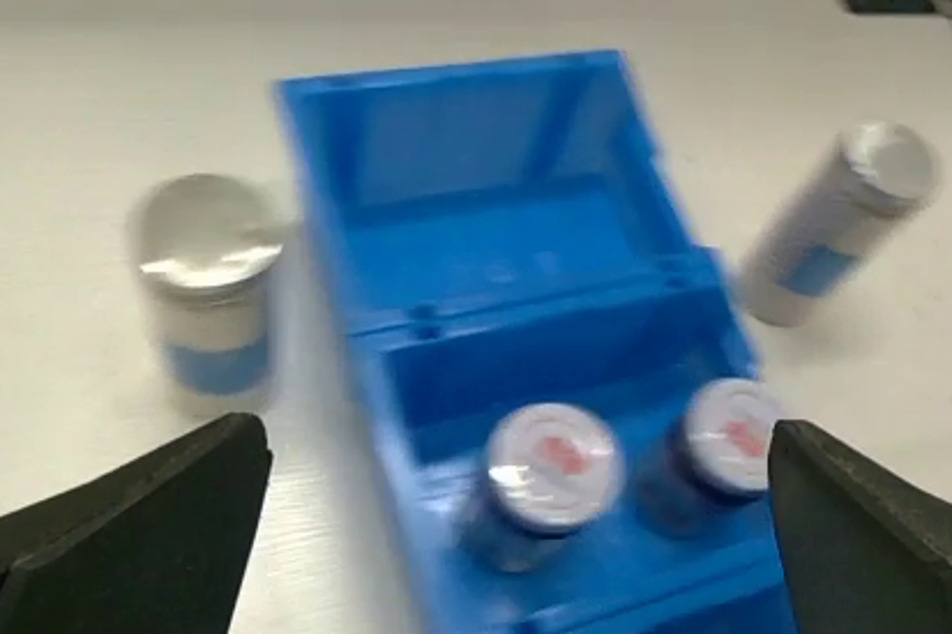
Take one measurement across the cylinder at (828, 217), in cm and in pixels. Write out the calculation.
True size ≈ 5.4 cm
Edges: (801, 190), (866, 255)
Apparent size = √((866 − 801)² + (255 − 190)²) = 92 px
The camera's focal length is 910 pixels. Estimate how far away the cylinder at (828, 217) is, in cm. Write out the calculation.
Depth = focal length × true size / apparent size = 910 × 5.4 / 92 = 53.4 cm
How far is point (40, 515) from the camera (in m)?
0.099
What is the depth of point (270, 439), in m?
0.496
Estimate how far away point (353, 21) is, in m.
0.646
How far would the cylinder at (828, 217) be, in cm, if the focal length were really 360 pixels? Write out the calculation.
Depth = focal length × true size / apparent size = 360 × 5.4 / 92 = 21.1 cm
